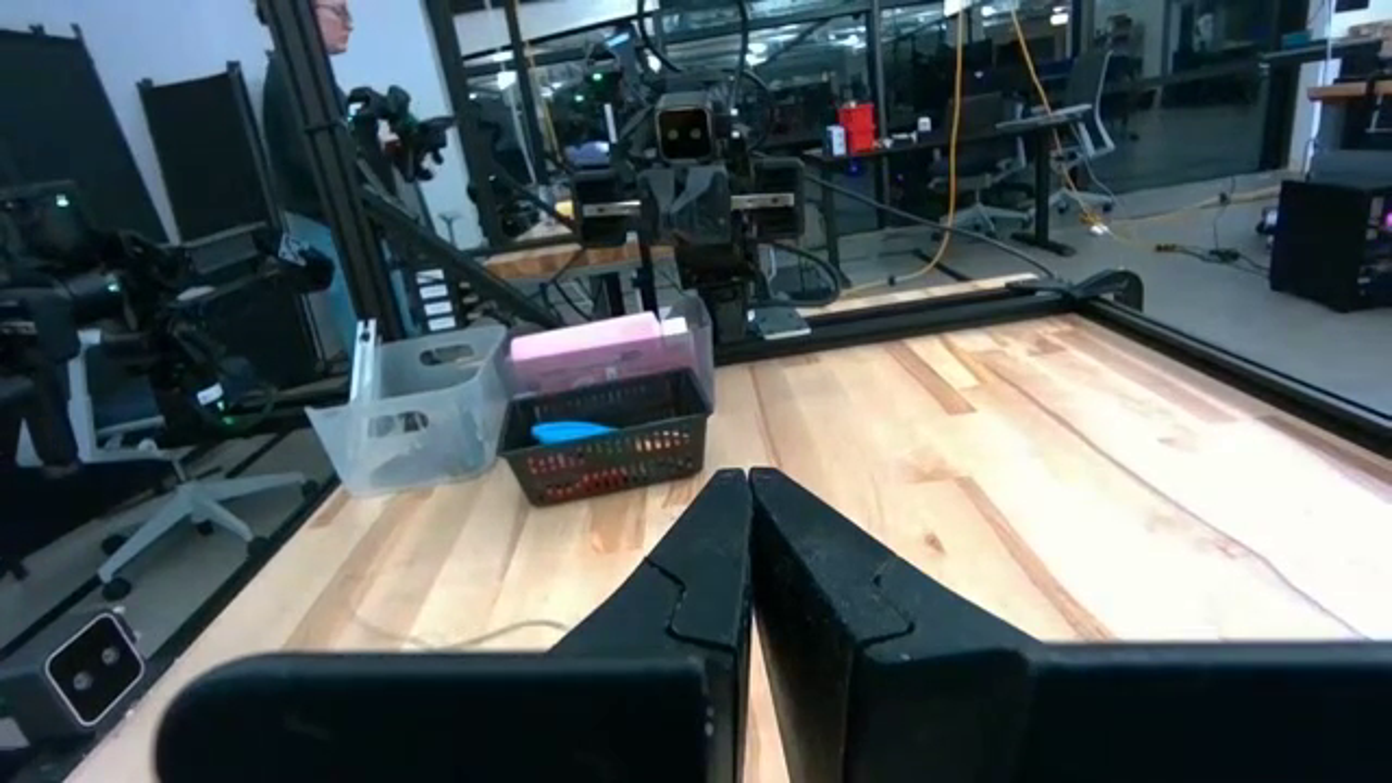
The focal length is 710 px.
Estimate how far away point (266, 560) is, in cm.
51.3
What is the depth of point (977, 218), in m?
4.633
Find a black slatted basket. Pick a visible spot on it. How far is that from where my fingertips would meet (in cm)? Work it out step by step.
Where the fingertips would meet: pixel (760, 506), depth ≈ 10.9 cm
Black slatted basket: pixel (592, 457), depth ≈ 50.6 cm
Ahead = object depth - fingertip depth = 50.6 - 10.9 = 39.7 cm
Right of the fingertips ≈ -8.1 cm
Down from the fingertips ≈ 3.3 cm
Total distance = sqrt(ahead^2 + right^2 + down^2) = sqrt(39.7^2 + (-8.1)^2 + 3.3^2) = 40.7 cm
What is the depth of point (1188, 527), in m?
0.382
